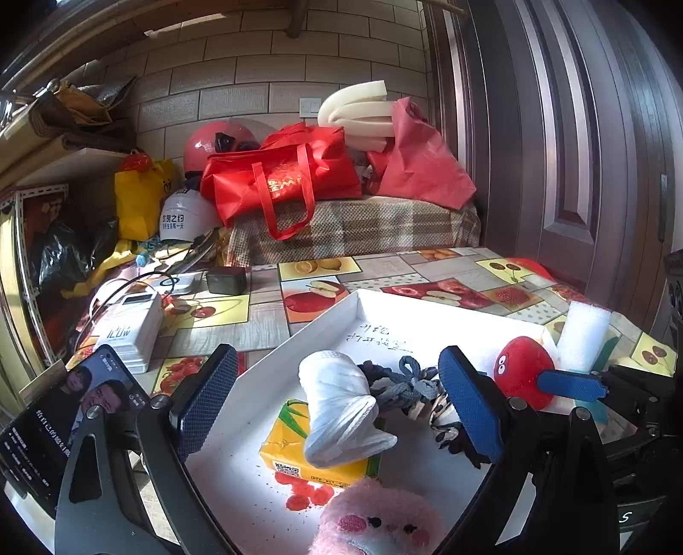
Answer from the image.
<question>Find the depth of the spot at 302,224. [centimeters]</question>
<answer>It's roughly 60.6 centimeters from the lens.</answer>
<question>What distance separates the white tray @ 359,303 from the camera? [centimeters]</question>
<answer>33.5 centimeters or so.</answer>
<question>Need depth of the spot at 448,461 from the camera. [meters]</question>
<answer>It's 0.142 meters away.</answer>
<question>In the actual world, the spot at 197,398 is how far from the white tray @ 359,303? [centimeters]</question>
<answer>It's about 27.5 centimeters.</answer>
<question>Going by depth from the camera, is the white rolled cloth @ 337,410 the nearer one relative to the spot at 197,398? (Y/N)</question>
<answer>N</answer>
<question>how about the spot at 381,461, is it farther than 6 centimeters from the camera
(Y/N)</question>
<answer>Y</answer>
